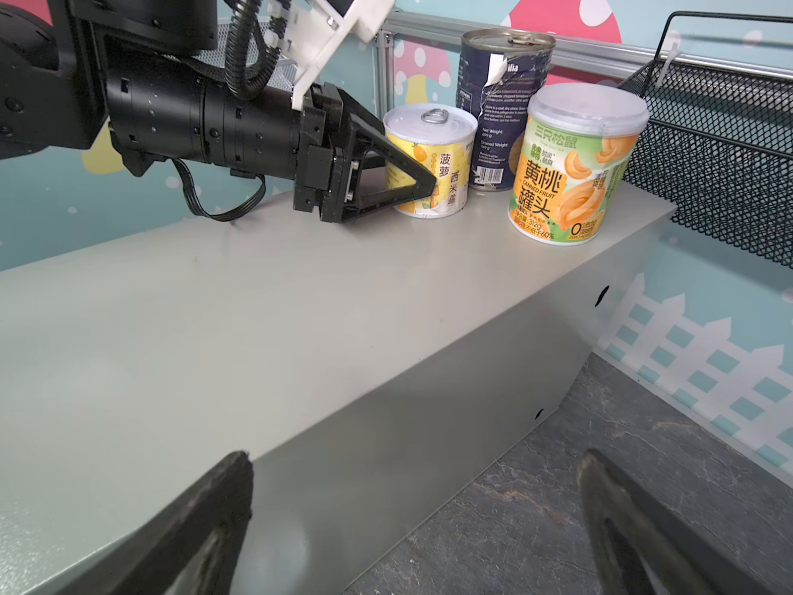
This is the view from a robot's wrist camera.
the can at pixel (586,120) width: 7 cm.
